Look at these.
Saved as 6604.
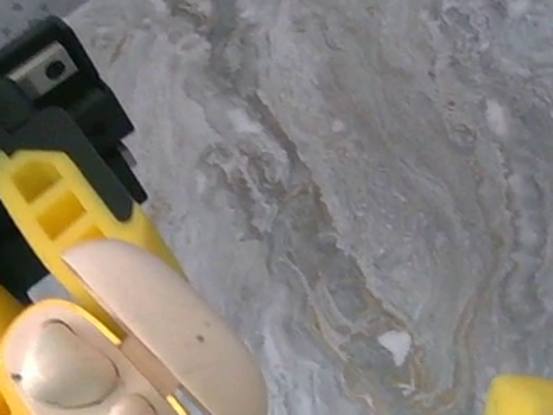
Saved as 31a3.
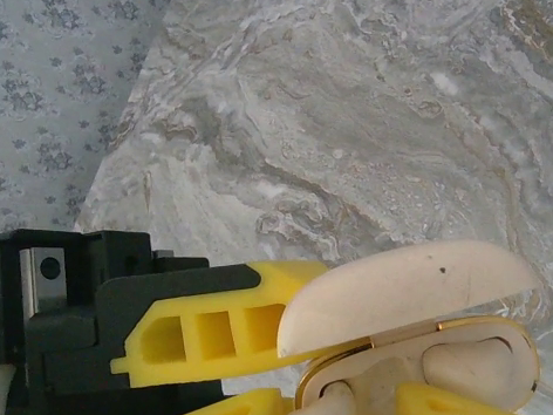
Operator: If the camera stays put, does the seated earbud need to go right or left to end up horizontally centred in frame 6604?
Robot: Right.
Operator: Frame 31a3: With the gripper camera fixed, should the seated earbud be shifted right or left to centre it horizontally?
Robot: Left.
